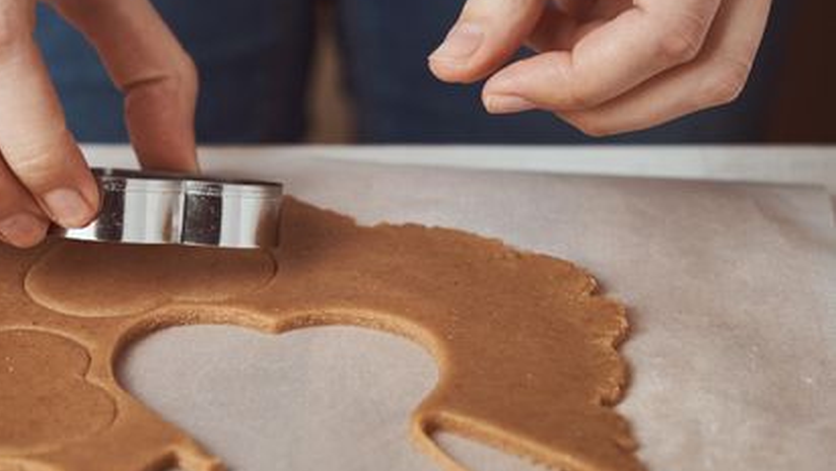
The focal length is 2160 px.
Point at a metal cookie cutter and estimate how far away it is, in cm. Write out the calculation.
Location: (183, 210)
Edge pixels: (63, 230), (279, 214)
Size in the image = √((279 − 63)² + (230 − 214)²) = 217 px
Real size ≈ 5.2 cm
Distance = focal length × real size / size in the image = 2160 × 5.2 / 217 = 51.8 cm
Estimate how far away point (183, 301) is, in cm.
52.8
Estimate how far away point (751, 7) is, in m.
0.51
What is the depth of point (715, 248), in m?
0.56
